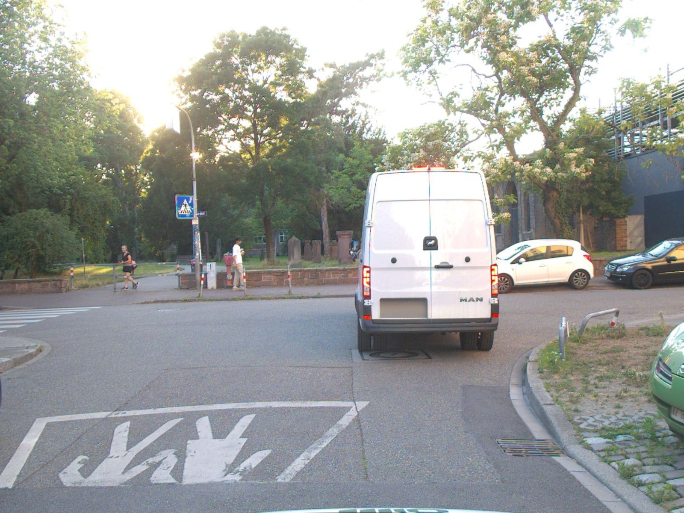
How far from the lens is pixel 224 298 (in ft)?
75.0

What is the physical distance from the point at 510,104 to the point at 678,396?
72.5 feet

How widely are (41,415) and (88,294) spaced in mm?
20104

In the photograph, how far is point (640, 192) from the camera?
38381 millimetres

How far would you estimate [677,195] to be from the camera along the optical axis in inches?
1363

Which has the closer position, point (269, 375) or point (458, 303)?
point (269, 375)

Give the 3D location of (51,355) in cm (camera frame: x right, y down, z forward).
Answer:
(-477, 156, 1147)

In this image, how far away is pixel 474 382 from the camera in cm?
820

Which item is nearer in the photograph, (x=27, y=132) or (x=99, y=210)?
(x=27, y=132)

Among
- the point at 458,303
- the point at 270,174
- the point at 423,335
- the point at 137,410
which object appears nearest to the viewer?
the point at 137,410

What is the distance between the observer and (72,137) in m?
29.8

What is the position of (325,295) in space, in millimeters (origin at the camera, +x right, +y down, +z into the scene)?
(-541, 1206, 22593)

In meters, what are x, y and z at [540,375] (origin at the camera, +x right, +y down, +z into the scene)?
(2.29, 1.31, 7.92)

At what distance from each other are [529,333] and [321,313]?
18.9 ft

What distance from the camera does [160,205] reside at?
215 ft

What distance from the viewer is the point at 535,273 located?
71.4 ft

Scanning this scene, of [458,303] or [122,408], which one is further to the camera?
[458,303]

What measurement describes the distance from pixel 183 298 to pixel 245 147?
22.9m

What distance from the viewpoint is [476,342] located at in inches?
407

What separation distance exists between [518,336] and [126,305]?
14.9m

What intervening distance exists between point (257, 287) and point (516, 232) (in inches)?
943

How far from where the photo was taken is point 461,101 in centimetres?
2551

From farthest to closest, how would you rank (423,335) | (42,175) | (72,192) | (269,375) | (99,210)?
(99,210), (72,192), (42,175), (423,335), (269,375)
